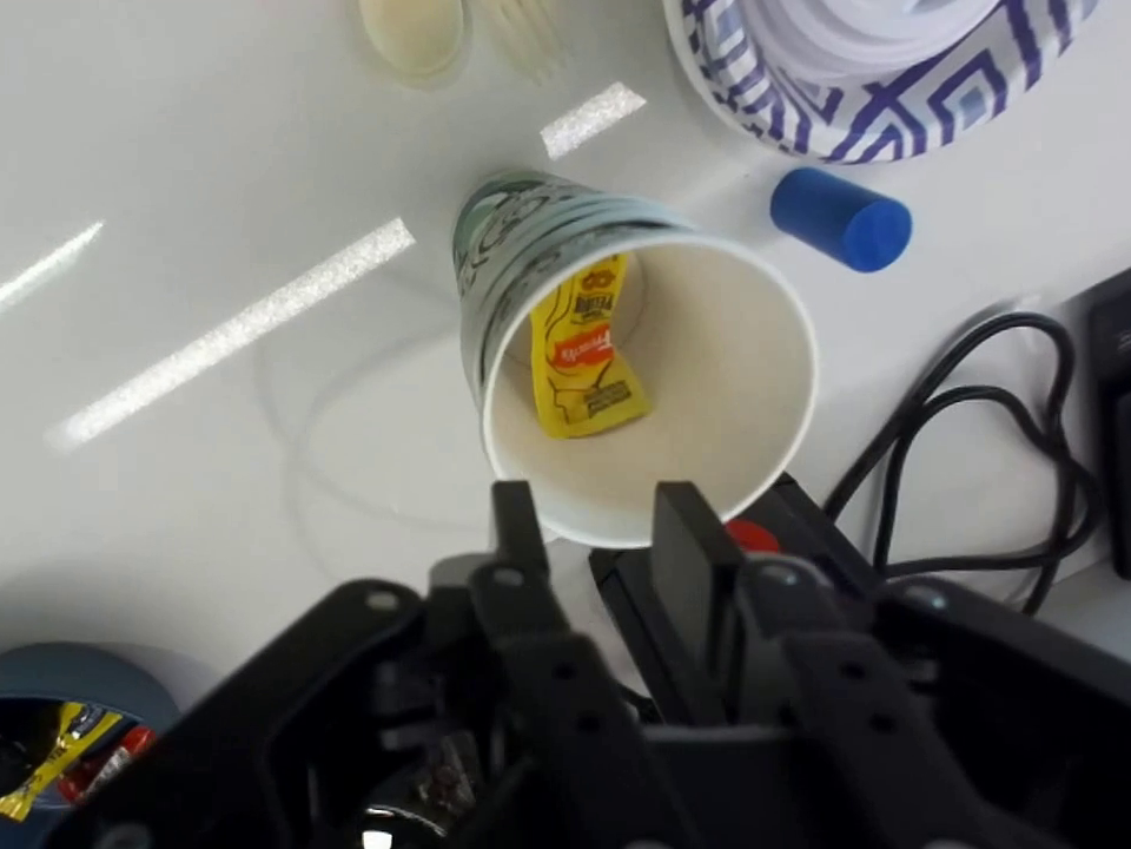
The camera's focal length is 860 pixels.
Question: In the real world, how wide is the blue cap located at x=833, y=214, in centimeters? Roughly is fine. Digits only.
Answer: 3

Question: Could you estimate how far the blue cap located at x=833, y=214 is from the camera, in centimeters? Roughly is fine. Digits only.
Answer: 34

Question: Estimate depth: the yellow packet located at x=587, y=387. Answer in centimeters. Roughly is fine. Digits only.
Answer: 31

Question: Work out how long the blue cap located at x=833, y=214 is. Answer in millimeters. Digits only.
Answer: 61

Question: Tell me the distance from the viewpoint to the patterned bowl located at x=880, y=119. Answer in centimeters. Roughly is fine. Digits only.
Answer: 31

